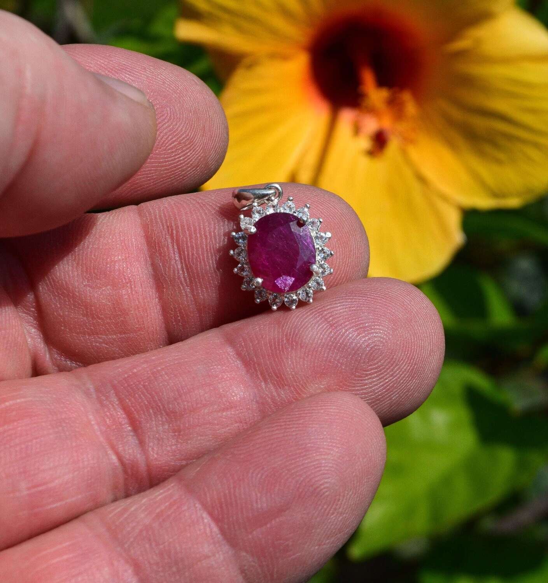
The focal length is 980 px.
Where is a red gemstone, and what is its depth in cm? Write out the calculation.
Position in the image: (281, 252)
Edges: (277, 213), (286, 291)
Apparent size = sqrt((286 - 277)**2 + (291 - 213)**2) = 79 px
Physical size ~ 1.1 cm
Distance = focal length * physical size / apparent size = 980 * 1.1 / 79 = 13.6 cm
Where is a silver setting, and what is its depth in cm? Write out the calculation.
Position in the image: (249, 230)
Edges: (252, 188), (303, 302)
Apparent size = sqrt((303 - 252)**2 + (302 - 188)**2) = 125 px
Physical size ~ 1.7 cm
Distance = focal length * physical size / apparent size = 980 * 1.7 / 125 = 13.3 cm
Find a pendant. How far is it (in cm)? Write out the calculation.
Position in the image: (279, 248)
Edges: (255, 189), (307, 303)
Apparent size = sqrt((307 - 255)**2 + (303 - 189)**2) = 125 px
Physical size ~ 1.7 cm
Distance = focal length * physical size / apparent size = 980 * 1.7 / 125 = 13.3 cm
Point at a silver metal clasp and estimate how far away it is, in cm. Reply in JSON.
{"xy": [256, 196], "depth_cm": 13.6}
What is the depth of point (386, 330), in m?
0.132
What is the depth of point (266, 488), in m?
0.122
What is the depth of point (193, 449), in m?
0.133
